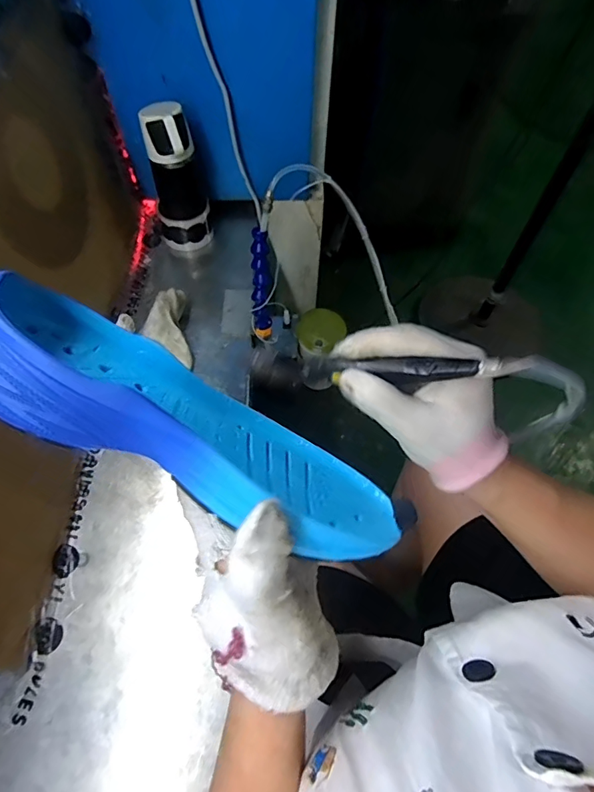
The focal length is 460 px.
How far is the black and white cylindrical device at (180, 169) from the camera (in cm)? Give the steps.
Edges: (161, 101), (192, 254)
True span ≈ 23.0 cm
Apparent span = √((192 − 161)² + (254 − 101)²) = 156 px
Distance = focal length × true span / apparent span = 460 × 23.0 / 156 = 67.8 cm
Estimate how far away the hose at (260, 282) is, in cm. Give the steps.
Edges: (259, 226), (261, 339)
True span ≈ 15.4 cm
Apparent span = √((261 − 259)² + (339 − 226)²) = 113 px
Distance = focal length × true span / apparent span = 460 × 15.4 / 113 = 62.7 cm
